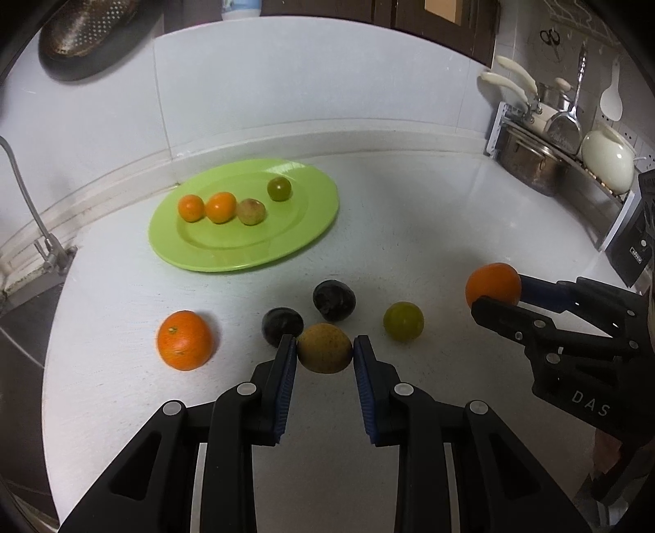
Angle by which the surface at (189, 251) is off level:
19 degrees
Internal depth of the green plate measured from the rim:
1.5 cm
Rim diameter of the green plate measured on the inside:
19.3 cm
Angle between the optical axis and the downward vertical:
44 degrees
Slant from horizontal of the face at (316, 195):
17 degrees
